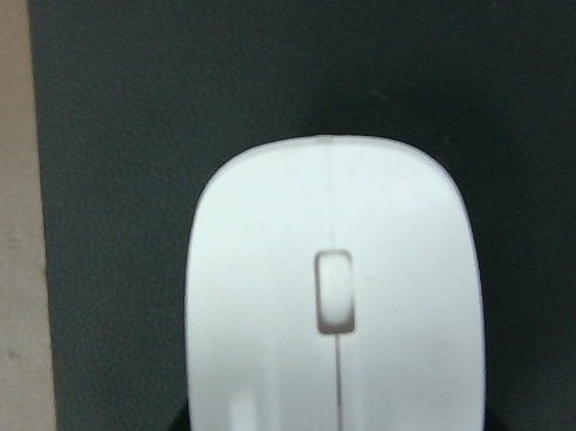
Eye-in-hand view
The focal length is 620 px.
**Question:** So how much further back is the black mat @ 548,118 than the white mouse @ 334,372, then?
**Answer:** 2.6 centimetres

**Question:** Ranking pixel 469,120 and pixel 238,287 by distance from the camera, which comes out farther?
**Answer:** pixel 469,120

**Question:** How far is the black mat @ 548,118 away from the white mouse @ 334,372?
**Answer:** 8.2 centimetres

**Question:** what is distance between pixel 38,146 and pixel 388,339
**Answer:** 9.7 centimetres

**Question:** how far away is pixel 40,219 from the camera in this shot
**Answer:** 15.8 centimetres

**Question:** Depth of pixel 507,411 from the viewer?
**Answer:** 16.8 centimetres

**Question:** If you measured straight from pixel 507,411 to pixel 40,219 with a ruler, what would you get?
**Answer:** 13.2 centimetres

**Question:** depth of pixel 388,339
**Answer:** 12.6 centimetres

